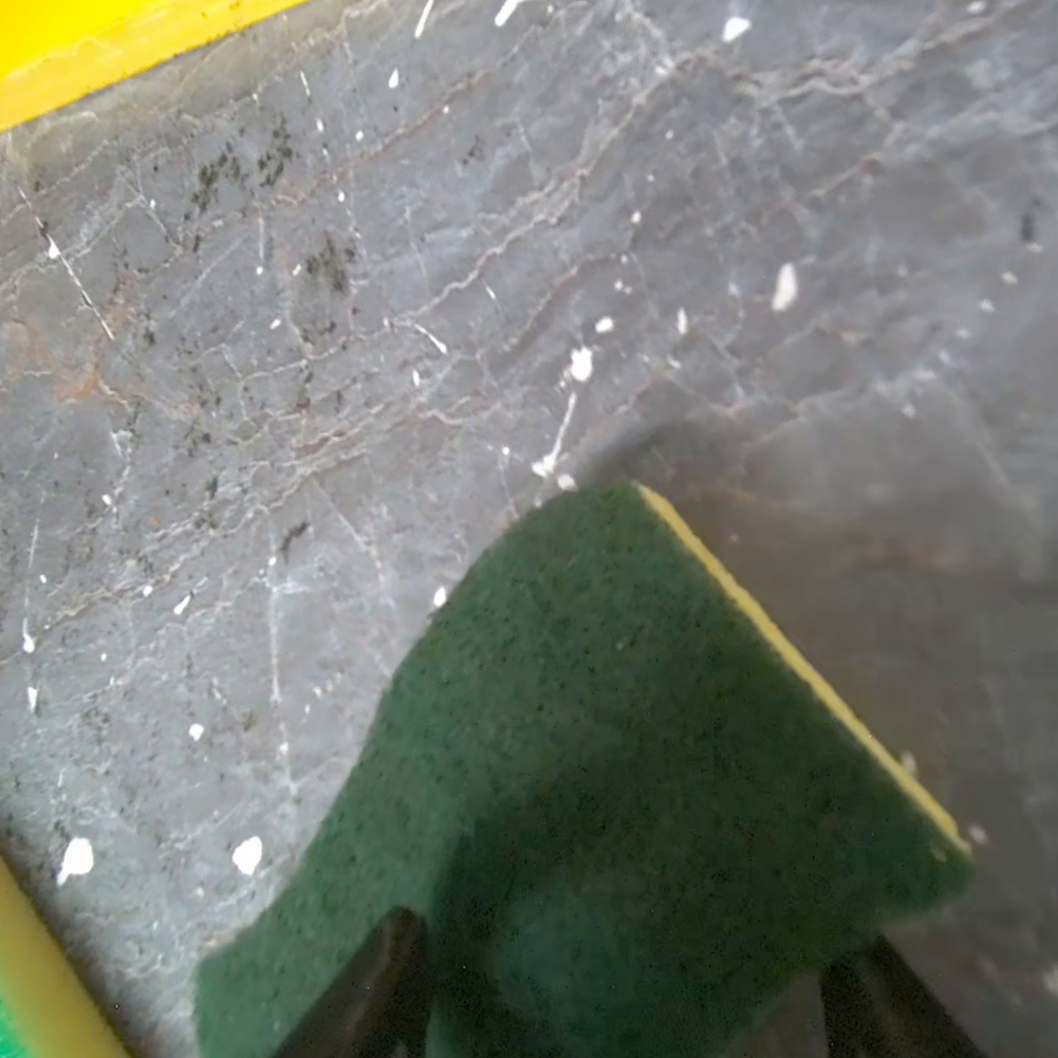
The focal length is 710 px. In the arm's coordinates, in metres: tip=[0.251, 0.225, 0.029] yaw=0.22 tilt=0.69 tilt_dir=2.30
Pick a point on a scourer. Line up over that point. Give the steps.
Scourer: pixel (646, 829)
Where the gripper would land: (617, 941)
Error right in the image ≈ 0.004 m
Error up in the image ≈ 0.014 m
Image right, in the arm's axes = (cos(yaw), sin(yaw)) = (cos(0.22), sin(0.22)) = (0.976, 0.218)
Image up, in the arm's axes = (-sin(yaw), cos(yaw)) = (-0.218, 0.976)
Move = error right · image right + error up · image up = 0.004 · (0.976, 0.218) + 0.014 · (-0.218, 0.976) = (0.001, 0.015) m
New position = tip + move = (0.251, 0.225) + (0.001, 0.015) = (0.252, 0.240) m
Length of the move = √(0.001² + 0.015²) = 0.015 m
Already lined up (within 0.02 m)? 0.015 < 0.02, so yes
